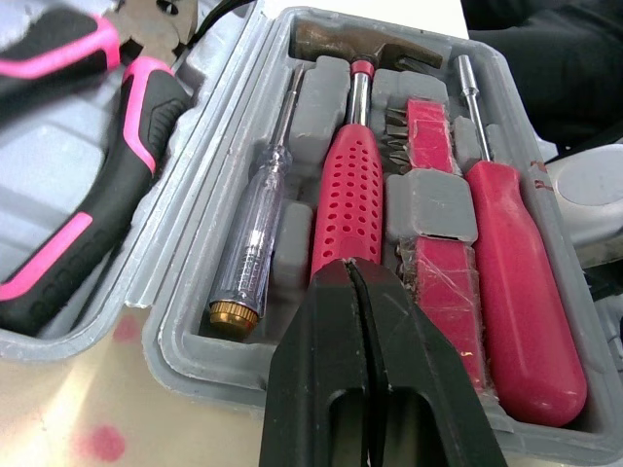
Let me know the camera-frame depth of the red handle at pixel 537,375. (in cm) Roughly 9.1 centimetres from the viewpoint.
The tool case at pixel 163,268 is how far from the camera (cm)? The camera is 9.7 centimetres from the tool case at pixel 163,268.
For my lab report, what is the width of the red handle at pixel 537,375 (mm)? Probably around 22 millimetres.
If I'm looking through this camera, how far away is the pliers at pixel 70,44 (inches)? The camera is 5.2 inches from the pliers at pixel 70,44.
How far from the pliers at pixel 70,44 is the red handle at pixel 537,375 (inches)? Estimated: 7.0 inches.
